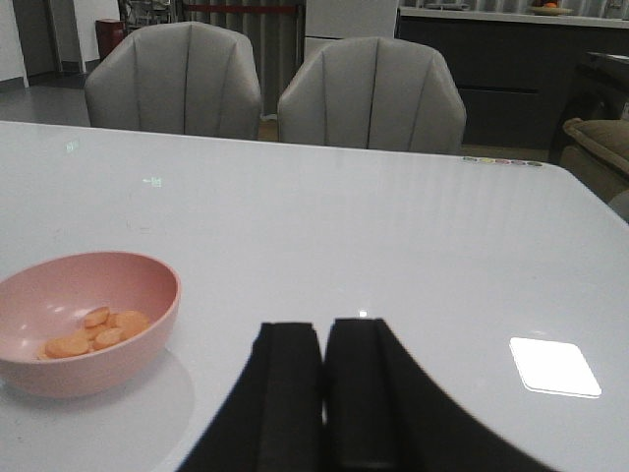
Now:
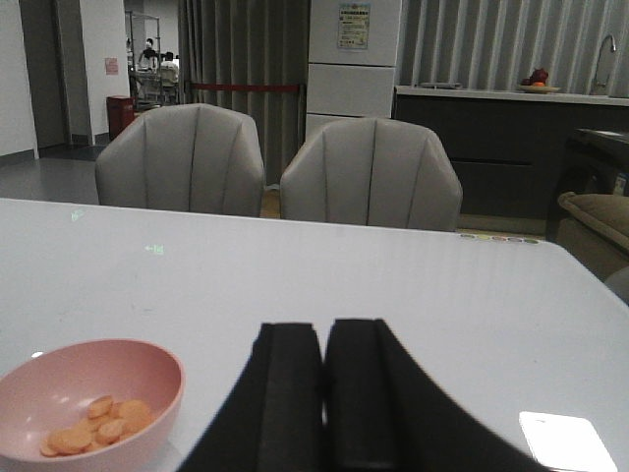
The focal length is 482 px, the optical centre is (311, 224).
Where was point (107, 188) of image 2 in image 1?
[98, 113]
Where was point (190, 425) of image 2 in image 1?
[188, 334]
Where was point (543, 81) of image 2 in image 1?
[555, 2]
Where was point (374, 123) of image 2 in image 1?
[376, 42]
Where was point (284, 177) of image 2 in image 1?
[282, 100]
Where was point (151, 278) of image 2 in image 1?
[146, 198]
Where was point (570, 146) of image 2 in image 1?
[580, 70]
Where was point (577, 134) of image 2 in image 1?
[588, 57]
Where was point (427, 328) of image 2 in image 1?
[425, 247]
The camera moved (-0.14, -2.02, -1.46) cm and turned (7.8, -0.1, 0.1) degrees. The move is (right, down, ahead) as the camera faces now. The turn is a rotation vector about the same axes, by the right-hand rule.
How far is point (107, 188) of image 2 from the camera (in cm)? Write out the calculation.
Same point in image 1: (98, 113)
Lens distortion: small
With the camera's turn undone = (98, 113) rotated by (-7.8, 0.1, -0.1) degrees = (103, 181)
Shift in y = 181 − 188 = -7 px, too small to triangulate
Estimated depth ≈ 131.2 cm
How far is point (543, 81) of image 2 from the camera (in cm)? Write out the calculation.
Same point in image 1: (555, 2)
Lens distortion: small
With the camera's turn undone = (555, 2) rotated by (-7.8, 0.1, -0.1) degrees = (543, 77)
Shift in y = 77 − 81 = -4 px, too small to triangulate
Estimated depth ≈ 274.3 cm
